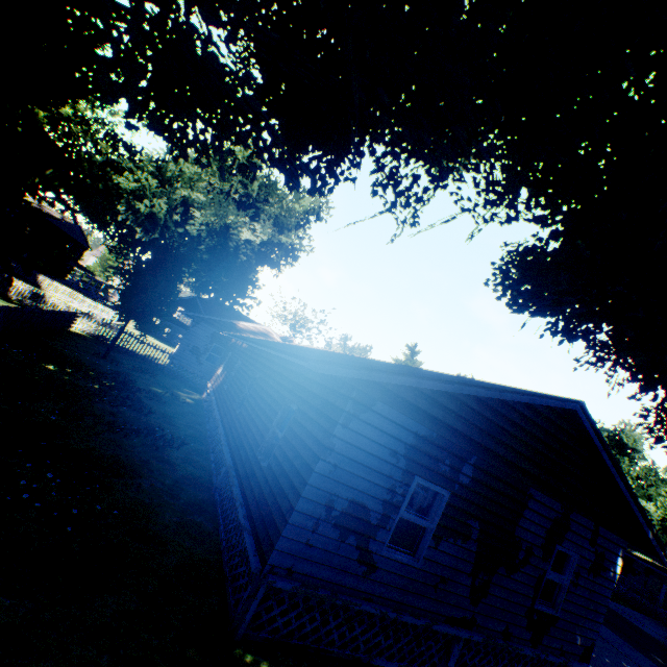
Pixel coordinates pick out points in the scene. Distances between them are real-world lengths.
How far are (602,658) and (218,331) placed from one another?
84.5ft

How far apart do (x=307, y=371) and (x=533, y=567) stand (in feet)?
23.8

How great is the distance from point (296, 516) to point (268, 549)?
2.49ft

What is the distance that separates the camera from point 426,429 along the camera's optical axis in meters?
6.75

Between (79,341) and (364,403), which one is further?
(79,341)

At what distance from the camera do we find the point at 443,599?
7.05m

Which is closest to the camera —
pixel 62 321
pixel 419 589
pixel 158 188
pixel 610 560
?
pixel 419 589

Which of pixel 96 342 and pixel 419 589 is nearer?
pixel 419 589

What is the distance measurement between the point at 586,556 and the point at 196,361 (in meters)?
24.2

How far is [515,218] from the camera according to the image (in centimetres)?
978

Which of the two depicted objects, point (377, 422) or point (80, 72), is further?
point (80, 72)

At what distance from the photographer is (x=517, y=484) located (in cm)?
781

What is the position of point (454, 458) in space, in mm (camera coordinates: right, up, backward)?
(2570, -2636, -7059)

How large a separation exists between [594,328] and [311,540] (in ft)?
77.8

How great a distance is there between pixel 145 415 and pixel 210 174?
37462mm

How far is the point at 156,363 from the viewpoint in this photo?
24.4 meters

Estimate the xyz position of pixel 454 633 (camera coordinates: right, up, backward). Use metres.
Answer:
(2.57, -6.34, -7.05)

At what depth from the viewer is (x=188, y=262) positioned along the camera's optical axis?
759 inches

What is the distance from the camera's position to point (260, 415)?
32.9 feet

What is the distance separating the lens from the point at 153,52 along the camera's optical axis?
3.14 m

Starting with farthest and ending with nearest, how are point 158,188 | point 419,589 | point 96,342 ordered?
1. point 158,188
2. point 96,342
3. point 419,589

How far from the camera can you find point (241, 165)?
134ft

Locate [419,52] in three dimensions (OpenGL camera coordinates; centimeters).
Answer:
(152, 498, -591)
